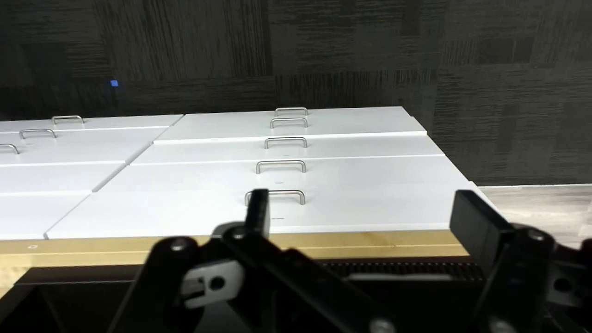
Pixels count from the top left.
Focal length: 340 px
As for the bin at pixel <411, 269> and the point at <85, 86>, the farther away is the point at <85, 86>.
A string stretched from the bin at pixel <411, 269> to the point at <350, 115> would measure 2.4 feet.
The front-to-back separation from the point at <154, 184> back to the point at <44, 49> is 1.8 feet.
